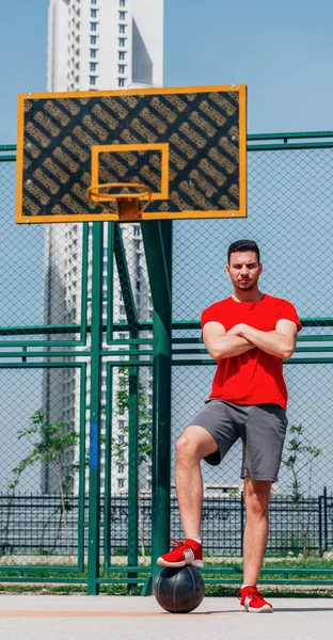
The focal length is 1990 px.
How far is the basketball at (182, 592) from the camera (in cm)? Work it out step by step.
Endpoints: (154, 589), (204, 589)
Actual size ≈ 22.8 cm
Size in pixels = 204 - 154 = 50 px
Distance = focal length · actual size / size in pixels = 1990 · 22.8 / 50 = 907.4 cm
